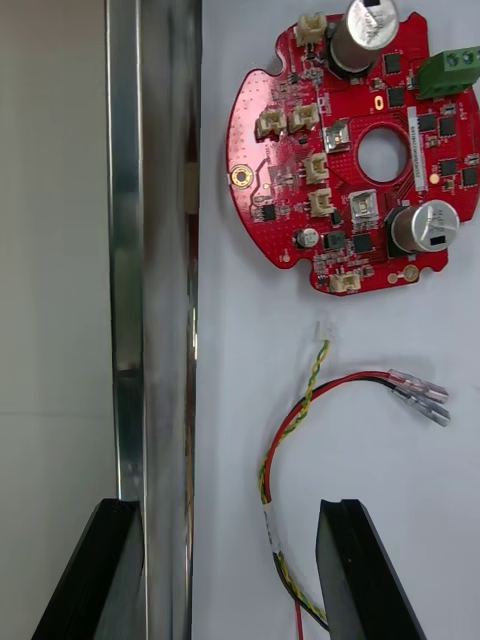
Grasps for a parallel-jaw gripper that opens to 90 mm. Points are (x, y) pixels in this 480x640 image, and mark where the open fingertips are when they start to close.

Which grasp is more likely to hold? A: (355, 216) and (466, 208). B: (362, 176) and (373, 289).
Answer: A

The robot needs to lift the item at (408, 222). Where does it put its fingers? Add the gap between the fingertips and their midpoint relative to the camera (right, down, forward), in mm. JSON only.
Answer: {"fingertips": [[408, 170], [416, 282]], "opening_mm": 38, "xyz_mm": [61, -31, 133]}

